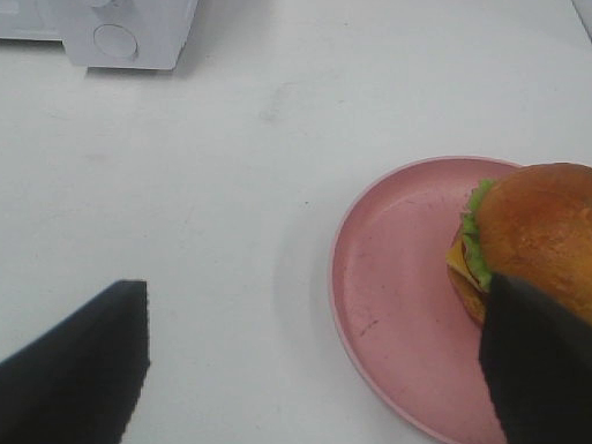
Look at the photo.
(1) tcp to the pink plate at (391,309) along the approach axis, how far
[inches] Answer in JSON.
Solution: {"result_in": 8.8}
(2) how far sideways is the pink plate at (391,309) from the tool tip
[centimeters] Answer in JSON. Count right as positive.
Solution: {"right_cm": 5.5}
